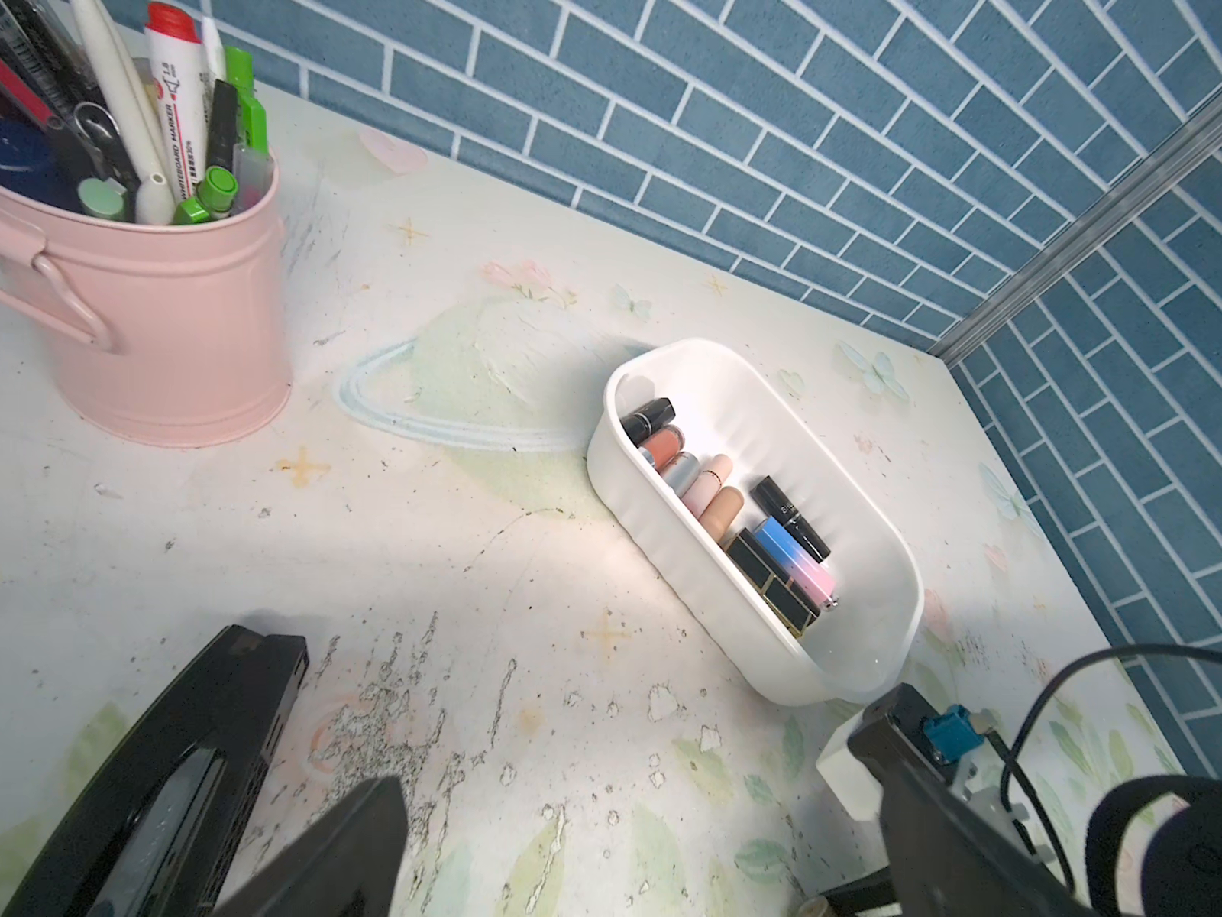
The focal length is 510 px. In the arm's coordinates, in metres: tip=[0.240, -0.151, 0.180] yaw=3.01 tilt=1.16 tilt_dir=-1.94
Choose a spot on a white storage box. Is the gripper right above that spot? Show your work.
White storage box: at (737, 418)
Where the gripper would land: (444, 846)
Error right in the image ~ 0.166 m
Error up in the image ~ 0.282 m
Image right, in the arm's axes = (cos(yaw), sin(yaw)) = (cos(3.01), sin(3.01)) = (-0.991, 0.131)
Image up, in the arm's axes = (-sin(yaw), cos(yaw)) = (-0.131, -0.991)
Move = error right * image right + error up * image up = 0.166 * (-0.991, 0.131) + 0.282 * (-0.131, -0.991) = (-0.201, -0.258) m
Target = tip + move = (0.240, -0.151) + (-0.201, -0.258) = (0.039, -0.409) m
Distance to move = sqrt((-0.201)**2 + (-0.258)**2) = 0.327 m
Lined up (within 0.02 m)? 0.327 >= 0.02, so no
